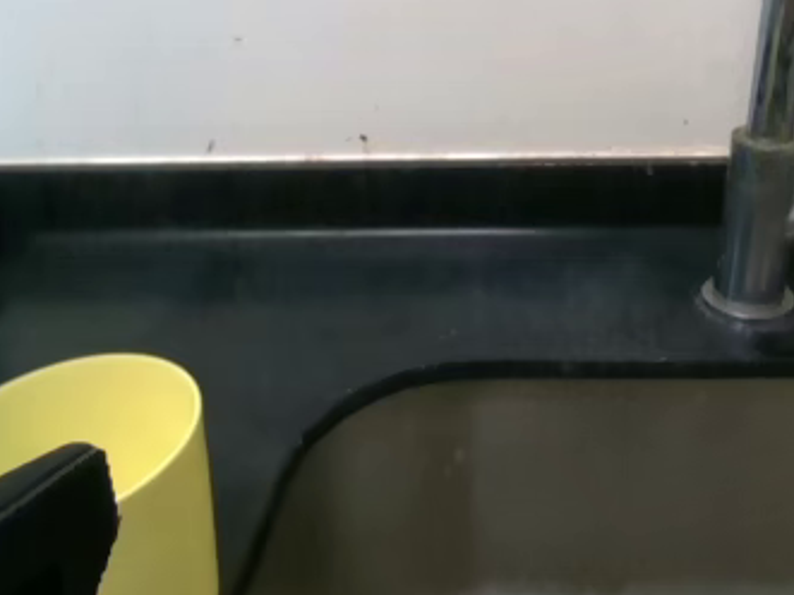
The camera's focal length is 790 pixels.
Making a collage where they overlap and the real depth order is kept, which of the faucet located at (780,209) or the yellow cup located at (116,401) goes behind?
=> The faucet.
Assuming the yellow cup located at (116,401) and the faucet located at (780,209) were identical in real size, which would cover more pixels, the yellow cup located at (116,401) or the faucet located at (780,209)?
=> The yellow cup.
Treating the image as a 2D array with row 0 at the bottom, is the yellow cup located at (116,401) in a lower-numbered row than the faucet located at (780,209)?
=> Yes.
If this photo were mirrored left to right, would the faucet located at (780,209) end up on the left half?
=> Yes.
If the photo is trimmed a little at a time from the bottom, which of the yellow cup located at (116,401) or the faucet located at (780,209) gets cut off first?
=> The yellow cup.
Which side edge, left or right, could the faucet located at (780,209) reach only after the longer sideways trip?
=> Left.
